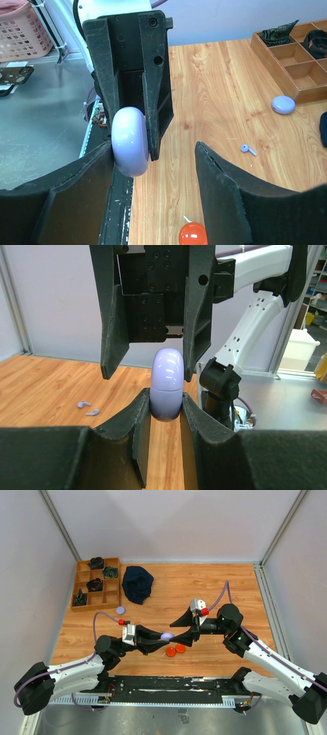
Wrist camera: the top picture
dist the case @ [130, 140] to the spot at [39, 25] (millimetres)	765
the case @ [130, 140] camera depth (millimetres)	135
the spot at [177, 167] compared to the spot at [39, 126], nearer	spot at [177, 167]
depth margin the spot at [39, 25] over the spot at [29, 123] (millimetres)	133
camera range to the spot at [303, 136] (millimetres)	455
